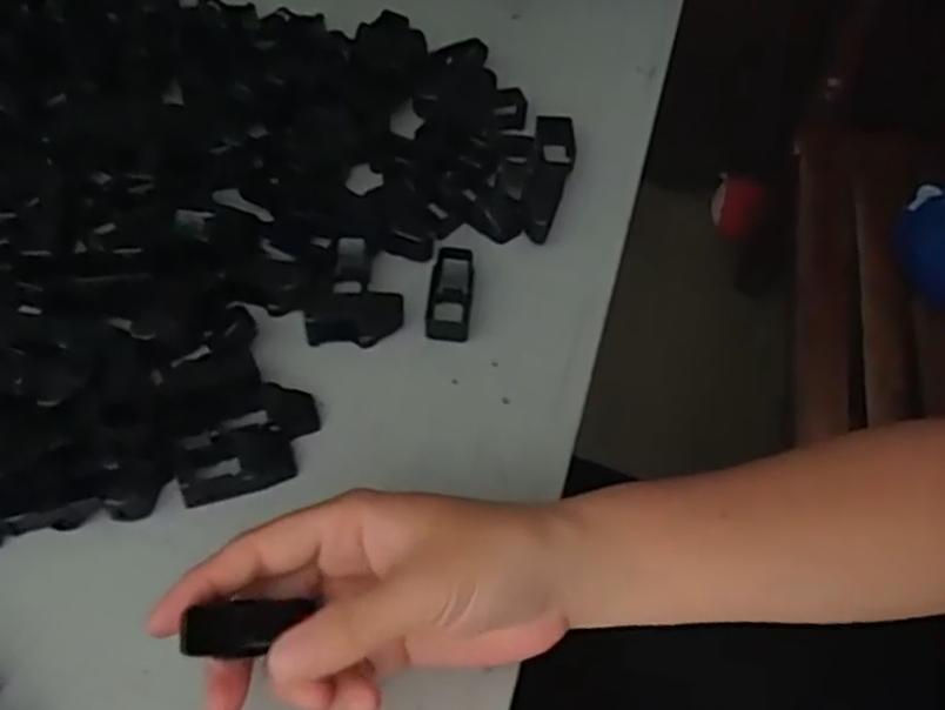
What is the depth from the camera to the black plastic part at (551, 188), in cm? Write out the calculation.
Edges: (560, 116), (536, 243)
Real size across the view: about 7.7 cm
Size in pixels = sqrt((560 - 536)^2 + (243 - 116)^2) = 129 px
Focal length: about 850 px
Depth = focal length * real size / size in pixels = 850 * 7.7 / 129 = 50.7 cm
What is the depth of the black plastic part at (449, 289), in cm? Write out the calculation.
Edges: (455, 247), (445, 340)
Real size across the view: about 4.8 cm
Size in pixels = sqrt((455 - 445)^2 + (340 - 247)^2) = 94 px
Depth = focal length * real size / size in pixels = 850 * 4.8 / 94 = 43.4 cm
